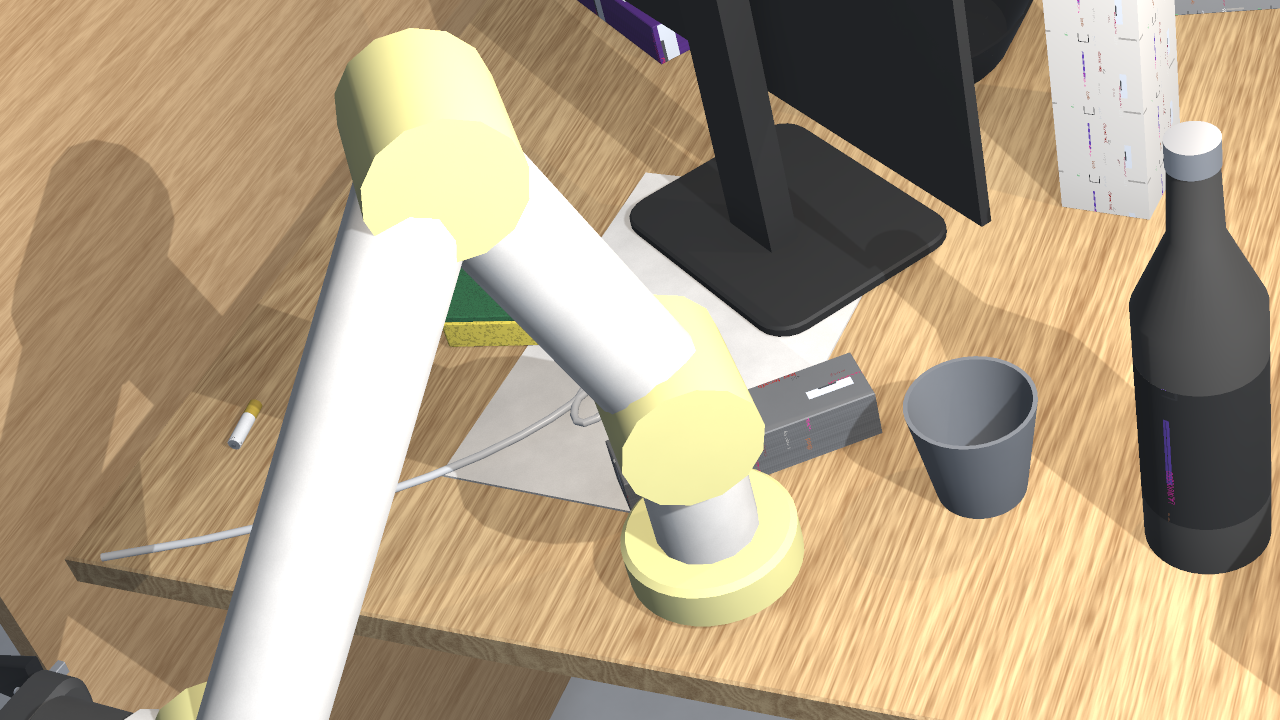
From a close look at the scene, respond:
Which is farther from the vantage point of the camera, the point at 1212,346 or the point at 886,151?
the point at 886,151

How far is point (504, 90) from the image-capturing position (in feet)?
5.848

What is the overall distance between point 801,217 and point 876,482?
0.934 ft

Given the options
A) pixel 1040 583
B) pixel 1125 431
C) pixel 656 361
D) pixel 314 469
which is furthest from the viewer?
pixel 1125 431

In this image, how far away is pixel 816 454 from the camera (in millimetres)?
1351

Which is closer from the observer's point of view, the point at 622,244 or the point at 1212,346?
the point at 1212,346

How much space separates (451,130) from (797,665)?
0.425m

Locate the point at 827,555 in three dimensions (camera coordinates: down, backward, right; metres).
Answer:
(0.126, -1.288, 0.121)

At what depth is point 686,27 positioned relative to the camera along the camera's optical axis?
4.693ft

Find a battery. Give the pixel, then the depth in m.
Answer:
[245, 424], 1.498 m

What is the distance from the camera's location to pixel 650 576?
1257 millimetres

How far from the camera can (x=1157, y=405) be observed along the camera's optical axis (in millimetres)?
1136

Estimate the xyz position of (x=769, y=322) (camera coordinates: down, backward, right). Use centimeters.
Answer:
(-2.7, -145.2, 9.4)

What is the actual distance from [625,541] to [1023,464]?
25.8 cm

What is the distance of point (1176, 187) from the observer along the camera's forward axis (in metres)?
1.052

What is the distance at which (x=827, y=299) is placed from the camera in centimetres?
145.7

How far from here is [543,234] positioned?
3.523ft

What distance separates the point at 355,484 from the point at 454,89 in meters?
0.209

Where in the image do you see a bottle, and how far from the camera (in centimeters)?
(1202,374), 110.3 centimeters
